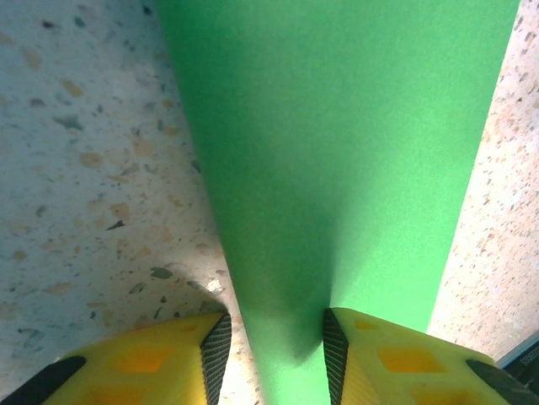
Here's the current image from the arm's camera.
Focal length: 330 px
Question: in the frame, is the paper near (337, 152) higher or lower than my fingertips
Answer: Higher.

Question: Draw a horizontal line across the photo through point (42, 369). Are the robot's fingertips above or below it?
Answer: Above.

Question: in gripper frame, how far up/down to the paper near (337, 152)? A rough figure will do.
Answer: Up 5 centimetres.

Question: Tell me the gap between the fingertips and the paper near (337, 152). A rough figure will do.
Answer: 5 centimetres.

